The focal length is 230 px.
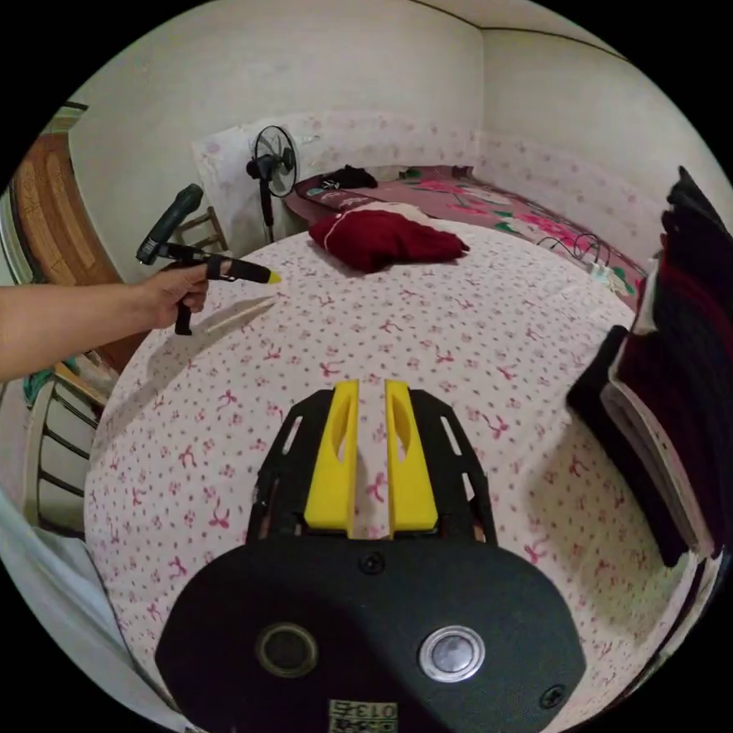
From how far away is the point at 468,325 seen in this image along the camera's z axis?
0.342 metres

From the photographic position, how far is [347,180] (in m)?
1.427

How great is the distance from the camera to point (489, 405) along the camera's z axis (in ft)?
0.832

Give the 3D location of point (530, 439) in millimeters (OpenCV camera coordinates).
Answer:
(191, 81, 221)

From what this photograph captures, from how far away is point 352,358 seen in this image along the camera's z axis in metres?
0.309

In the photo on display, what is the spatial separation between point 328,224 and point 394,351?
1.279ft

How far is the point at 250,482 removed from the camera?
8.32 inches

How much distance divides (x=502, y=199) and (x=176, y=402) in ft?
7.441

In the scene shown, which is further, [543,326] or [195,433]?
[543,326]

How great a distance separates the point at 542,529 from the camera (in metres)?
0.158

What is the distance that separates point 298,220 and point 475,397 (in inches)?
76.47

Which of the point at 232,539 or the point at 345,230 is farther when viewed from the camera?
the point at 345,230

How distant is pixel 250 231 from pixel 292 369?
179.2cm

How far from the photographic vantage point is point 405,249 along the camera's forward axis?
0.449 metres

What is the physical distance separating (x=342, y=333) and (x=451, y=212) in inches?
42.48

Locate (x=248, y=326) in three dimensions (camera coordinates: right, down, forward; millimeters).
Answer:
(-203, -71, 370)

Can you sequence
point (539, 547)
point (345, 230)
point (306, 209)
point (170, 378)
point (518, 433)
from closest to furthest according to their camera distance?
point (539, 547) → point (518, 433) → point (170, 378) → point (345, 230) → point (306, 209)

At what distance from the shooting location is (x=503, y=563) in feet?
0.123

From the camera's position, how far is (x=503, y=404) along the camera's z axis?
252 millimetres

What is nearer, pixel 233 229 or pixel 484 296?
pixel 484 296

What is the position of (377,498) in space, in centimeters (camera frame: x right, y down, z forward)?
(1.0, 12.5, 19.9)

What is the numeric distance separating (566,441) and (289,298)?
0.487 metres

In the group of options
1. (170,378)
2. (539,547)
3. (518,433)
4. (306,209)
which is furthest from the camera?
(306,209)
